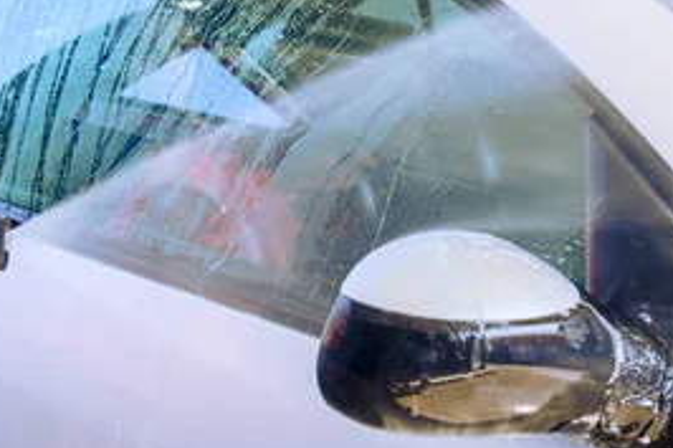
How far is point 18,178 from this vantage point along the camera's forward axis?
1515 millimetres

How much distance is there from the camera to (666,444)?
1.03 meters

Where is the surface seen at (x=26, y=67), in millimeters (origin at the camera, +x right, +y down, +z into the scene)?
(-392, -198, 1586)

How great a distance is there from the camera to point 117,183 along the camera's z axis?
1436 millimetres

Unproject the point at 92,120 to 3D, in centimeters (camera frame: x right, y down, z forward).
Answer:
(-29, -12, 150)

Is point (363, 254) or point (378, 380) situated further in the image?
point (363, 254)

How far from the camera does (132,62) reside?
150cm

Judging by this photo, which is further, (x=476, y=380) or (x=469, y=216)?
(x=469, y=216)

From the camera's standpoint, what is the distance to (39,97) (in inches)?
61.1

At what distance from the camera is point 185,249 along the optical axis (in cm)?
136

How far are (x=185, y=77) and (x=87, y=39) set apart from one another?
170mm

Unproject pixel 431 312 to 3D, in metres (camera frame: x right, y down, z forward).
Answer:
(0.07, 0.07, 0.96)

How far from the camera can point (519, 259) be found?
102 centimetres

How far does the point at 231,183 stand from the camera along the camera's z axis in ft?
4.55

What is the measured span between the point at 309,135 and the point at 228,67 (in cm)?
14

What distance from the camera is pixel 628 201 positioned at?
114cm

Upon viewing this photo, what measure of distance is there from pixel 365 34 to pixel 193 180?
0.25 metres

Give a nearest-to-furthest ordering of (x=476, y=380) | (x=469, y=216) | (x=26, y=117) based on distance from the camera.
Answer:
1. (x=476, y=380)
2. (x=469, y=216)
3. (x=26, y=117)

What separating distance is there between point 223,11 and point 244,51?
7 cm

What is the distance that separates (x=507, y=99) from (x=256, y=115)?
11.9 inches

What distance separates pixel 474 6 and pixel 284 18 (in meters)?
0.27

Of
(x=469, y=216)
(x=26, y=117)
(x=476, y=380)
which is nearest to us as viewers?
(x=476, y=380)
